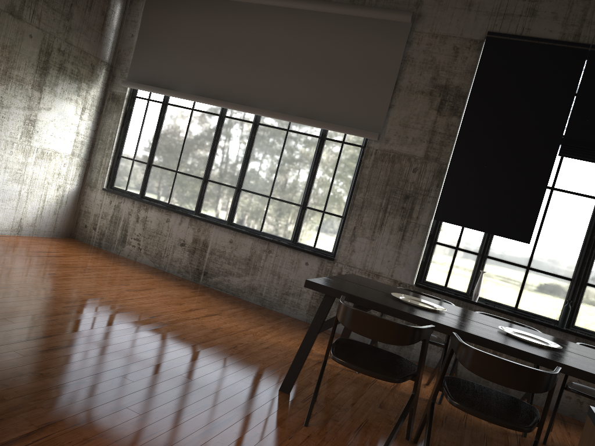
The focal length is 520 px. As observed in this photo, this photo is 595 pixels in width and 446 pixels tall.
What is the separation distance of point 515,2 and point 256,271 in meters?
5.01

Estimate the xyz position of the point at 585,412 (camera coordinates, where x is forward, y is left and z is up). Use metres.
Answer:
(6.14, -3.44, -2.06)

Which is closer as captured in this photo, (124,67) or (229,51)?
(229,51)

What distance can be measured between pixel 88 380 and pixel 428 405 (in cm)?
254

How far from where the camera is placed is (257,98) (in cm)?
775

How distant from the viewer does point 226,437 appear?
3397mm

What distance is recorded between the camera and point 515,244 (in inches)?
258

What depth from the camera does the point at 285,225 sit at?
769cm

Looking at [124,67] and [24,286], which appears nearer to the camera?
[24,286]

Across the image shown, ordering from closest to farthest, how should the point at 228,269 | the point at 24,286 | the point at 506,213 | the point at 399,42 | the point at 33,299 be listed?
1. the point at 33,299
2. the point at 24,286
3. the point at 506,213
4. the point at 399,42
5. the point at 228,269

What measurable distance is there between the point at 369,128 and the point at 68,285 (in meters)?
4.36

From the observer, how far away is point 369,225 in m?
7.13

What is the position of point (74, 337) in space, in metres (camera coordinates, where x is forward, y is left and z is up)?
(4.43, 1.92, -0.84)

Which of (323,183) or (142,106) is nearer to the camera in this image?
(323,183)

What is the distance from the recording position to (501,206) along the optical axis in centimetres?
656

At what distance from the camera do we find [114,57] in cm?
873

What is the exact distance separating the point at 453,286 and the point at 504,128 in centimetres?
213

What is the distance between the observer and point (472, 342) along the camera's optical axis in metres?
3.95

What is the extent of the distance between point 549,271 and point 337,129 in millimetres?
3321

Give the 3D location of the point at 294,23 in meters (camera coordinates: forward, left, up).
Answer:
(7.56, 0.05, 3.18)

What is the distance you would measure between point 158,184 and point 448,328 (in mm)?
5892

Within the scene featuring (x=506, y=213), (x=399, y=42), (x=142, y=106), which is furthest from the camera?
(x=142, y=106)

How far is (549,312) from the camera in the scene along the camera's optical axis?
21.0ft
